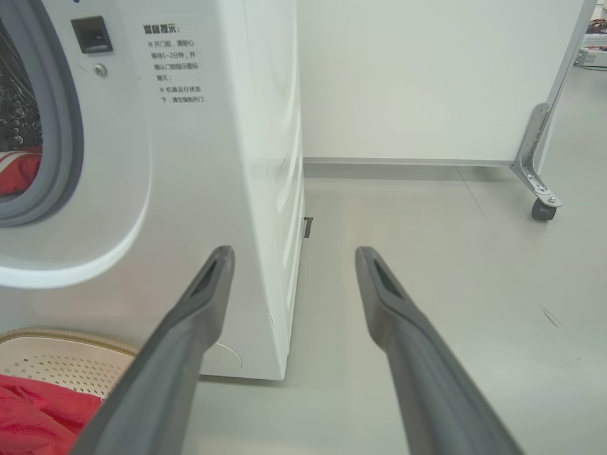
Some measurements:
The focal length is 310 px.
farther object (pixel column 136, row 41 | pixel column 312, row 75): Pixel column 312, row 75.
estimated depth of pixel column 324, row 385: 44.2 centimeters.
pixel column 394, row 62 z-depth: 67.9 centimeters.
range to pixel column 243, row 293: 30.2 centimeters.
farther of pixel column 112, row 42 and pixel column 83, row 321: Pixel column 83, row 321.
